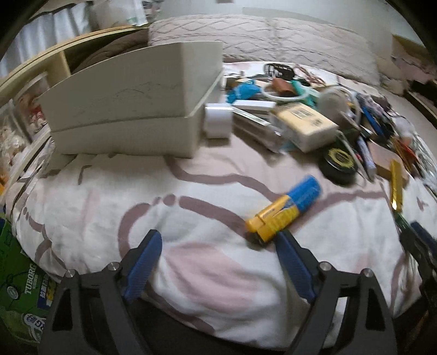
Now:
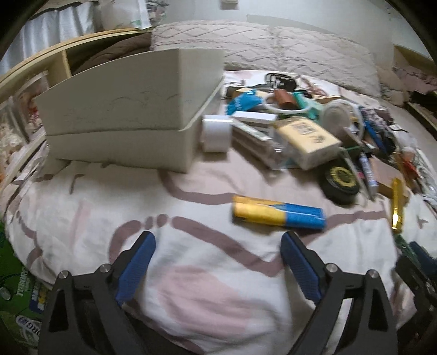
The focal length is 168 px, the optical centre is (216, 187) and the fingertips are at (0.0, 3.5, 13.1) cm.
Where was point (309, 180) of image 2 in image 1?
[308, 161]
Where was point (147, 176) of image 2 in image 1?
[153, 162]
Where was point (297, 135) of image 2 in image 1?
[295, 119]
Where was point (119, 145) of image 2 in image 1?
[124, 135]
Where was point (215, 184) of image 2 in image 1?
[219, 167]
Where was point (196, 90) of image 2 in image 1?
[197, 81]
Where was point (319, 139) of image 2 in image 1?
[317, 123]
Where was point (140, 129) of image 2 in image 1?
[144, 119]
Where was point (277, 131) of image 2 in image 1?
[276, 117]
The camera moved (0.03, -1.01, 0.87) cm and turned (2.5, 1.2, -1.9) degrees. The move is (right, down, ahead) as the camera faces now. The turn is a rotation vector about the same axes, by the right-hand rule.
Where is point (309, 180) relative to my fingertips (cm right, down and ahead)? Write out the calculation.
Same point in image 1: (308, 161)
Lens distortion: too large to triangulate
Estimated depth ~ 15.8 cm
Right of the camera ~ 9.8 cm
Down from the camera ~ -0.7 cm
From the fingertips = (right, down, depth) - fingertips = (9.8, -0.7, 15.8) - (0.0, 3.5, 13.1) = (9.8, -4.2, 2.7) cm
Is that point where the fingertips would close? no
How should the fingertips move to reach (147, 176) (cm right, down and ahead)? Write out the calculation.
Same point in image 1: (153, 162)
Lens distortion: small
Corrected for the turn = (153, 162) rotated by (-2.5, -1.2, 1.9) degrees = (150, 167)
Disparity in y = 167 - 176 = -9 px, too small to triangulate
Estimated depth ~ 16.1 cm
Right of the camera ~ -7.1 cm
Down from the camera ~ -1.1 cm
From the fingertips = (right, down, depth) - fingertips = (-7.1, -1.1, 16.1) - (0.0, 3.5, 13.1) = (-7.1, -4.6, 3.0) cm
Is that point where the fingertips would close? no
